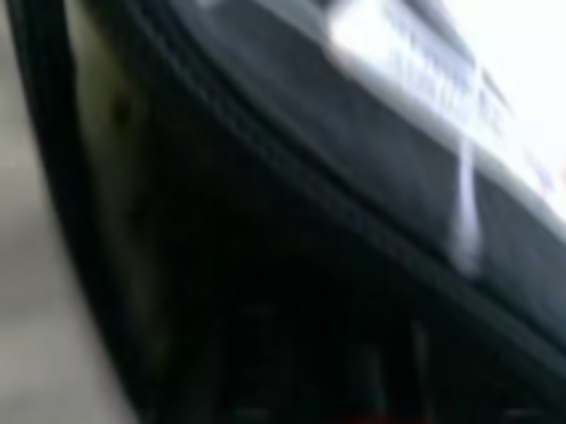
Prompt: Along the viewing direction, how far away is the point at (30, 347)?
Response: From where the picture was taken, the point at (30, 347) is about 4.8 inches away.

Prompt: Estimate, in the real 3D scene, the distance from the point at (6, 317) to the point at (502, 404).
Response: In the real scene, the point at (6, 317) and the point at (502, 404) are separated by 4.0 inches, point to point.

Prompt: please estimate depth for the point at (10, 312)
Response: The camera sees the point at (10, 312) at a depth of 4.7 inches.

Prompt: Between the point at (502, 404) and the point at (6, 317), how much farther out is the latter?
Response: The point at (6, 317) is farther from the camera than the point at (502, 404) by 2.1 inches.

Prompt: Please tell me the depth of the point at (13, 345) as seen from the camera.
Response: From the viewpoint of this photo, the point at (13, 345) is 4.7 inches away.

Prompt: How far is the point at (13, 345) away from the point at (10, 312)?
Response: A straight line from the point at (13, 345) to the point at (10, 312) would be 0.3 inches long.

